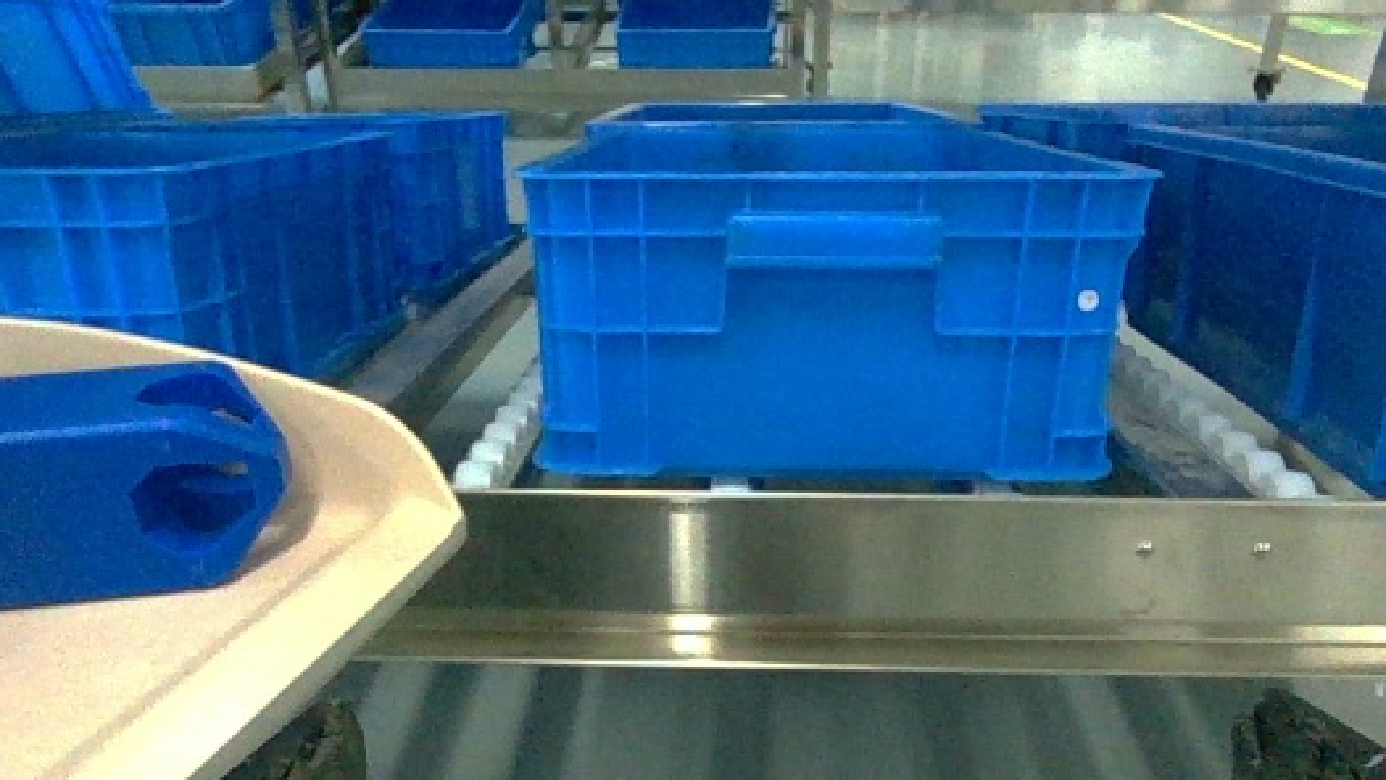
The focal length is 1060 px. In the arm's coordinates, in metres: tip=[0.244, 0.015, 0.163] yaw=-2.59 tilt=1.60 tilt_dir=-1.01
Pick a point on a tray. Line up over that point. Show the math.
Tray: pixel (67, 691)
Spot straight below the gripper: below the image
Gap right in the image ≈ -0.154 m
Gap up in the image ≈ 0.109 m
Image right, in the arm's axes = (cos(yaw), sin(yaw)) = (cos(-2.59), sin(-2.59)) = (-0.852, -0.524)
Image up, in the arm's axes = (-sin(yaw), cos(yaw)) = (0.524, -0.852)
Move = gap right × image right + gap up × image up = -0.154 × (-0.852, -0.524) + 0.109 × (0.524, -0.852) = (0.188, -0.012) m
New position = tip + move = (0.244, 0.015) + (0.188, -0.012) = (0.432, 0.003) m
Length of the move = √(0.188² + (-0.012)²) = 0.188 m
Lined up to begin with (within 0.02 m)? 0.188 ≥ 0.02, so no
